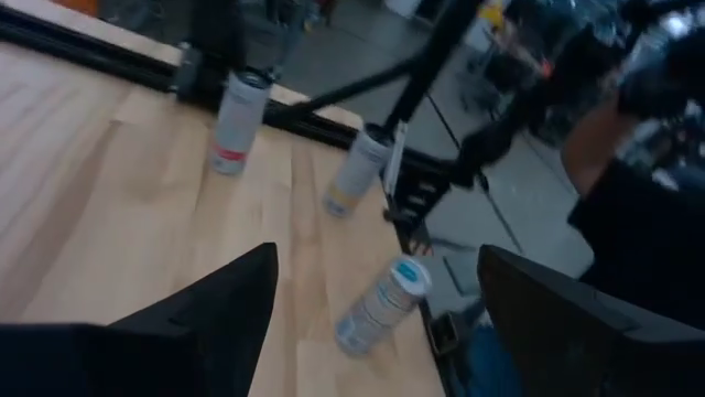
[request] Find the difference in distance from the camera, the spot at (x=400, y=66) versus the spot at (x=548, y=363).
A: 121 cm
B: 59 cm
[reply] B
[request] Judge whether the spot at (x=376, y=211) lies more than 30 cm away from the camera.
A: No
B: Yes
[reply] B
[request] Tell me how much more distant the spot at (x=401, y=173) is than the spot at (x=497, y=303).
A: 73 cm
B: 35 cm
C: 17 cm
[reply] A
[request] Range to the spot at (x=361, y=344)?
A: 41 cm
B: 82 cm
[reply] A
